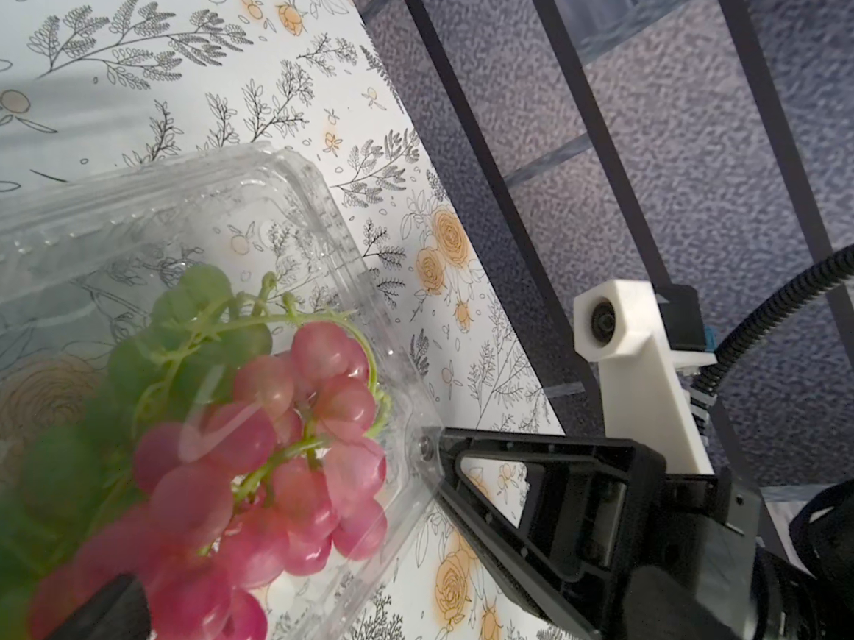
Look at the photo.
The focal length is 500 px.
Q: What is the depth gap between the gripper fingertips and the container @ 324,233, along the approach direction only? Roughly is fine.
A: 0.19 metres
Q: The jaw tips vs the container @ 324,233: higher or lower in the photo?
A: lower
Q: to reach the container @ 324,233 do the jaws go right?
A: no
